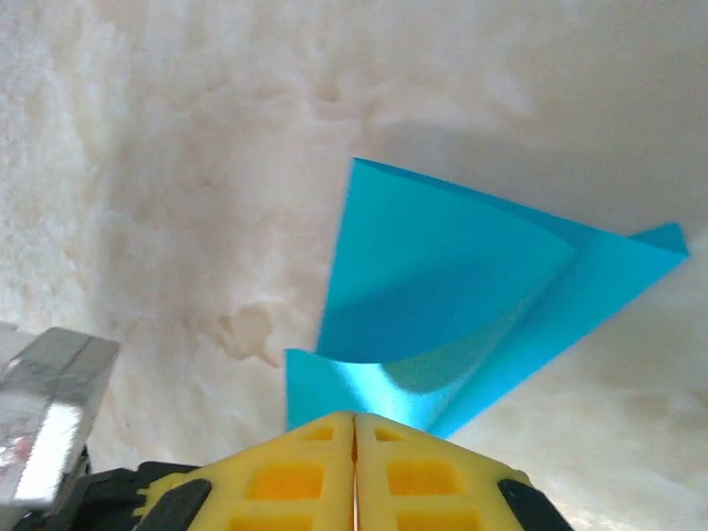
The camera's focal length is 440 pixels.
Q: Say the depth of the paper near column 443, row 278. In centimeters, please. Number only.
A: 12.7
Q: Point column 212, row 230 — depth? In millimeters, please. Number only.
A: 212
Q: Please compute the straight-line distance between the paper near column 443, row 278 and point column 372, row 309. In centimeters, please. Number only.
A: 2.9
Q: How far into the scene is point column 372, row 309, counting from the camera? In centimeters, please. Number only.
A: 14.5
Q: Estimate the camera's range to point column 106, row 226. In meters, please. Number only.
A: 0.293
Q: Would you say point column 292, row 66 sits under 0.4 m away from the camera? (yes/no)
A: Yes.
